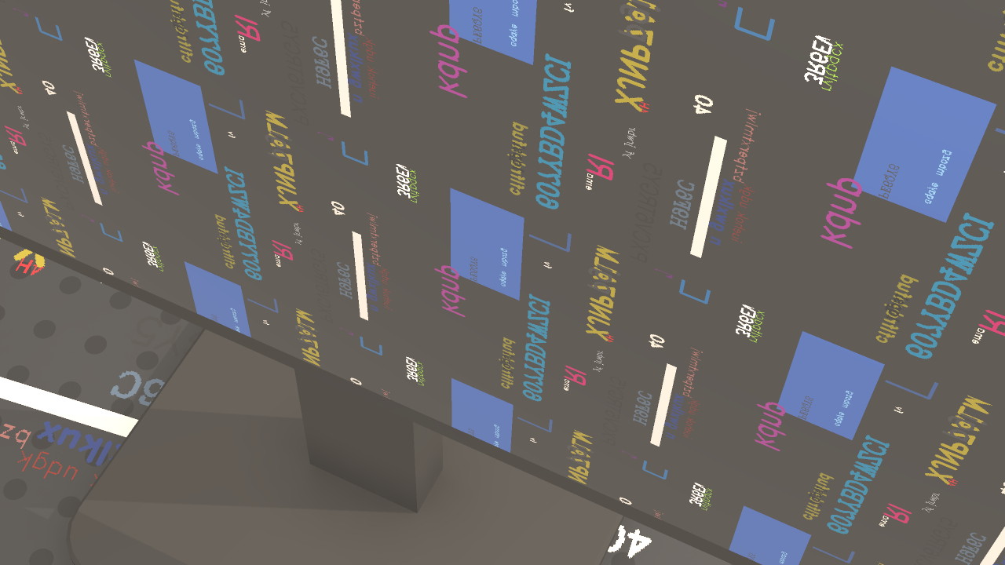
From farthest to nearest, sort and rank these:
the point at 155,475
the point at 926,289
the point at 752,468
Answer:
the point at 155,475 → the point at 752,468 → the point at 926,289

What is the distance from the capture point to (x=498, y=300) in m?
0.522

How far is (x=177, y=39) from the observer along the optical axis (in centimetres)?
49.0

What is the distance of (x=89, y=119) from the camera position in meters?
0.553

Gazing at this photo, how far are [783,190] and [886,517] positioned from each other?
0.151m

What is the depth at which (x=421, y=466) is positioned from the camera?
686mm

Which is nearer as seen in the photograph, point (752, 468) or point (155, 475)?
point (752, 468)

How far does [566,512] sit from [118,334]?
23.6 centimetres

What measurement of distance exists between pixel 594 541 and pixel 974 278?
0.332 m

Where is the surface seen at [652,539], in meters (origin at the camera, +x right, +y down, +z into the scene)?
(0.068, 0.116, 0.720)

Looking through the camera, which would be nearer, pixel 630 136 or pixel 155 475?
pixel 630 136

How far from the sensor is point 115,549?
27.58 inches

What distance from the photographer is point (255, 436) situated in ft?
2.406

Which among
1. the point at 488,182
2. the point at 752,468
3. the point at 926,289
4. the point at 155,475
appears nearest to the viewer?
the point at 926,289

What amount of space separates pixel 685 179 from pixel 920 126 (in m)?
0.074

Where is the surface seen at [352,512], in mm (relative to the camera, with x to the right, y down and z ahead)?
(-67, 102, 713)

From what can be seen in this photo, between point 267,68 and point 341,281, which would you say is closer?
point 267,68

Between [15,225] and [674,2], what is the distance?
1.185ft

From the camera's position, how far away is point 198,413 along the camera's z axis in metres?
0.739

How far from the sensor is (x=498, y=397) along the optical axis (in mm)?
573

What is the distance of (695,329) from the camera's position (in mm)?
483

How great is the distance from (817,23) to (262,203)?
0.780 feet

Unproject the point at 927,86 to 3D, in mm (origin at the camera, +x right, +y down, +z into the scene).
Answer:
(97, -45, 364)
